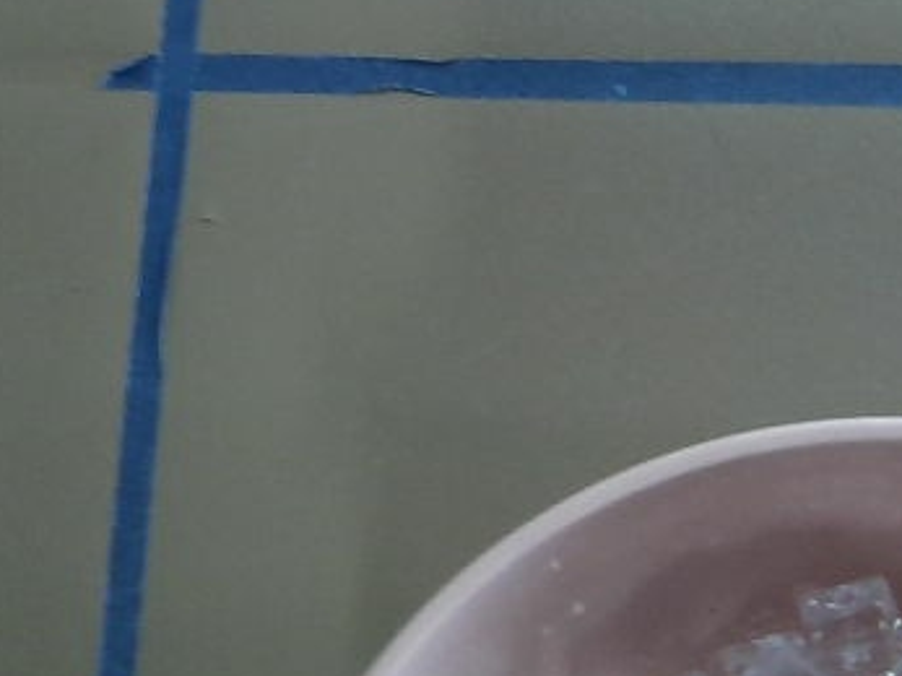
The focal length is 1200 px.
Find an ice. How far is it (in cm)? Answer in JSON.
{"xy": [848, 622], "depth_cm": 24.2}
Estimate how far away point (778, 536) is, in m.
0.242
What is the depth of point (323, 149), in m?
0.303
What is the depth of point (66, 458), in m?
0.306
